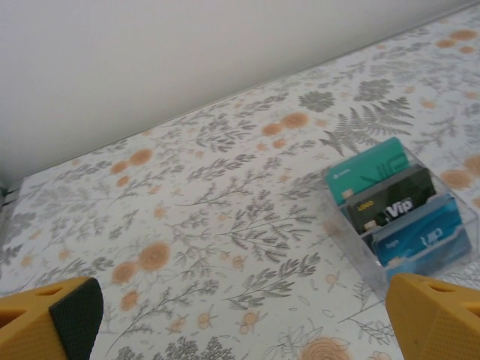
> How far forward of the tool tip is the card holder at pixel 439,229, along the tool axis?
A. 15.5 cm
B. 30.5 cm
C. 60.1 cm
A
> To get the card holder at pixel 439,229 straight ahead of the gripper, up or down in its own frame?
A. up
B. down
B
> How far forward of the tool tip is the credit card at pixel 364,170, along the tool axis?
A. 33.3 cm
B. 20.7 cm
B
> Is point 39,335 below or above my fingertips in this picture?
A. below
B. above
A
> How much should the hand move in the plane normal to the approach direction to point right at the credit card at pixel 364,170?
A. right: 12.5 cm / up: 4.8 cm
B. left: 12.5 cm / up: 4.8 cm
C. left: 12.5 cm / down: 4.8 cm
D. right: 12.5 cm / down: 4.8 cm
D
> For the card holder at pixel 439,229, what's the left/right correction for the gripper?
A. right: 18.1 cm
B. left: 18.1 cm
A
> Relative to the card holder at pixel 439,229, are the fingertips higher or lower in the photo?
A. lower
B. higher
A
